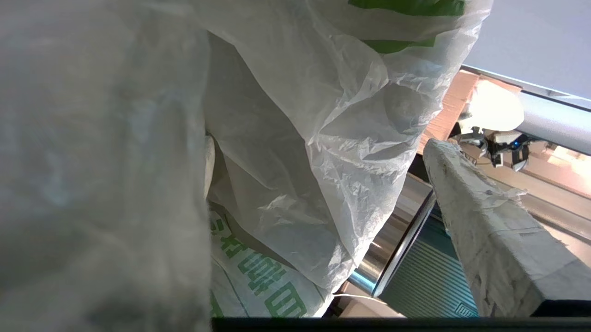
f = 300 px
### is the spot at <442, 32> more distant from the lens than the spot at <542, 194>
True or false?
false

### What distance is the spot at <452, 302> from the camera at? I need it in cm. No need to be exact.
around 106 cm

### Estimate how far from the lens the spot at <380, 67> is. I need it in cm. No need to be exact.
around 11 cm

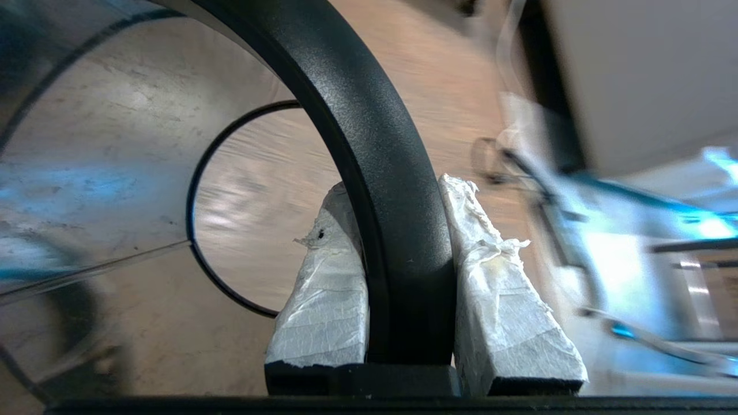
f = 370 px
### What distance is the spot at <467, 173> from the camera at? I need it in cm. No need to be exact.
around 107 cm

